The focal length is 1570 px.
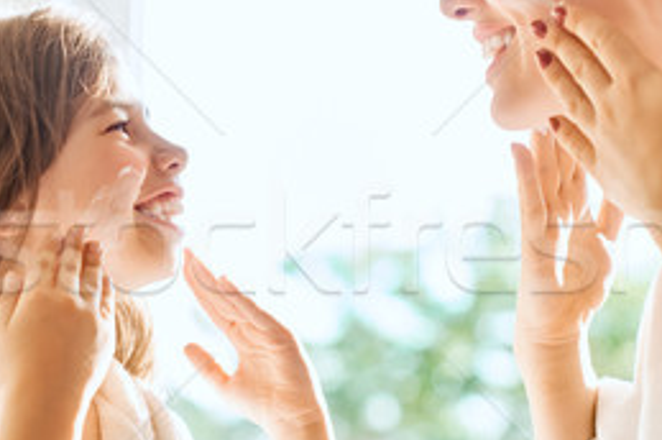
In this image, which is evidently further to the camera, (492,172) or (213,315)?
(492,172)

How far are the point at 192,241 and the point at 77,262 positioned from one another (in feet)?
1.85

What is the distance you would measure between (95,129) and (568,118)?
41 cm

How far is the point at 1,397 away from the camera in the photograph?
114 cm

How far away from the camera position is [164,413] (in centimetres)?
129

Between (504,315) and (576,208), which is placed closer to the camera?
(576,208)

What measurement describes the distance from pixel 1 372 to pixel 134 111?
286 mm

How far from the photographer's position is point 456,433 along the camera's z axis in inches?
69.3

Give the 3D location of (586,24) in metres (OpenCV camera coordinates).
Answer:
(0.16, -0.12, 0.98)

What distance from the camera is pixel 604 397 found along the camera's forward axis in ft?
4.32

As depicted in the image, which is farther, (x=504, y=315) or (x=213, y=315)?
(x=504, y=315)

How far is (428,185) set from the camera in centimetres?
176

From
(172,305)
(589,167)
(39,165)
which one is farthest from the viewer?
(172,305)

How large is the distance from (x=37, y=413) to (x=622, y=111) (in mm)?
446

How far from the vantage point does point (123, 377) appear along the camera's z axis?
1293 millimetres

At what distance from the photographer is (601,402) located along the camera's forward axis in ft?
4.31

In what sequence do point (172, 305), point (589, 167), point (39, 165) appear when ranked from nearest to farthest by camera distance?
point (589, 167)
point (39, 165)
point (172, 305)

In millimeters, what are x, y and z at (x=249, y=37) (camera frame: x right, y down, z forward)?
(-93, -208, 1785)

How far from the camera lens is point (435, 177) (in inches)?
69.4

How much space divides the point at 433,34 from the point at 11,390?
2.78ft

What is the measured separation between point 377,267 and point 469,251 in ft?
0.35

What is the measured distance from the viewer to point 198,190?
1.74m

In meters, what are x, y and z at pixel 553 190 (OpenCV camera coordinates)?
(0.19, -0.03, 1.35)
